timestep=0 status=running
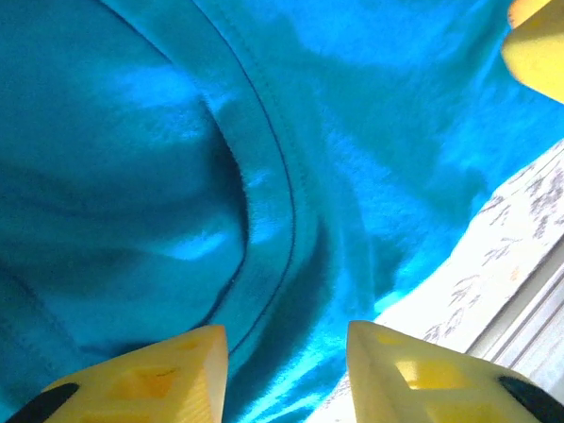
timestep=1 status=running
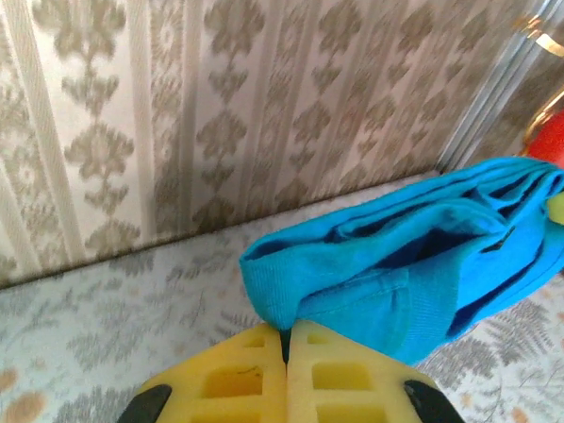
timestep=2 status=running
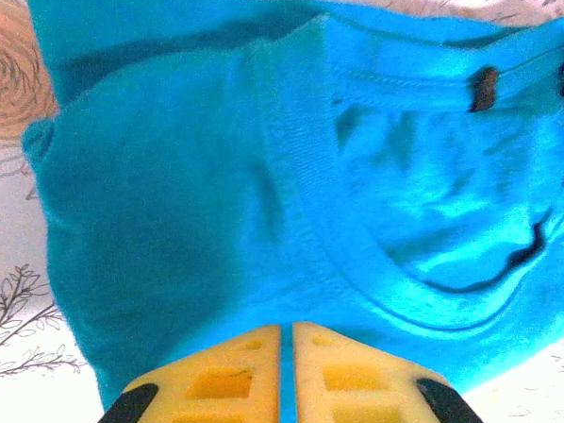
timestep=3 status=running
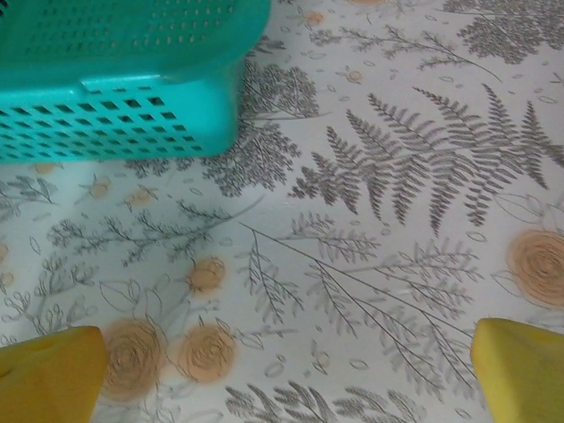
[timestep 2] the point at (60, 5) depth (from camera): 98 mm
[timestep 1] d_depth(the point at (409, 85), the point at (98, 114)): 229 mm
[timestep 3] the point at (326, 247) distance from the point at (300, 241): 14 mm
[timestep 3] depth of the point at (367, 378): 168 mm
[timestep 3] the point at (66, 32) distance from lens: 290 mm
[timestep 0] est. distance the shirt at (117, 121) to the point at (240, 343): 86 mm
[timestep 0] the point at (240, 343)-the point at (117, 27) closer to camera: the point at (117, 27)
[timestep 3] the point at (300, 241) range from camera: 200 mm
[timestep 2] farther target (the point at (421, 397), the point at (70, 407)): the point at (70, 407)
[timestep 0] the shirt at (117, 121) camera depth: 97 mm
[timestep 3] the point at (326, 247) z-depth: 198 mm
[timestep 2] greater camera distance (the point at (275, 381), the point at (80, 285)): the point at (80, 285)
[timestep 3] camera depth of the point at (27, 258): 213 mm
